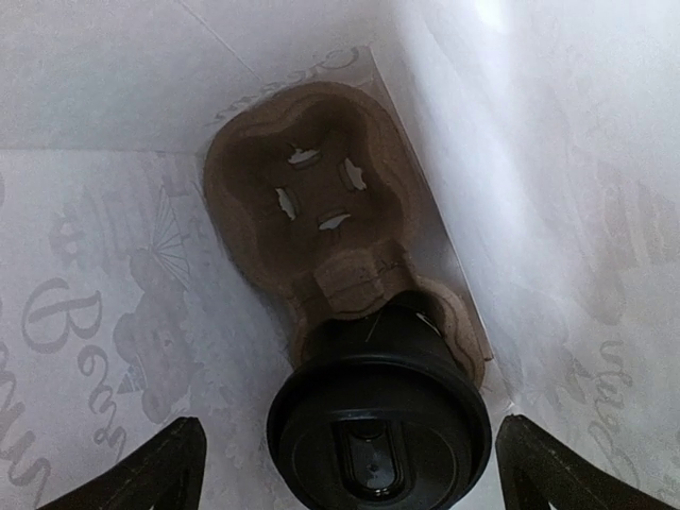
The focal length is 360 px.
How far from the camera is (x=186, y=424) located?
89mm

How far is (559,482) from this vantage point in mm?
61

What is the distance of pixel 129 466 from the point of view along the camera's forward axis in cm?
6.2

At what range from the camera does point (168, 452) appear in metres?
0.075

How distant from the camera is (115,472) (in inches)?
2.31

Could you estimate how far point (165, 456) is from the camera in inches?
2.88

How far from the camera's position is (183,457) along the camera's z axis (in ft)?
0.271

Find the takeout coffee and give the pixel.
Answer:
(378, 425)

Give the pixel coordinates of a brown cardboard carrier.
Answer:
(303, 197)

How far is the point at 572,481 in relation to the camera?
0.057 m
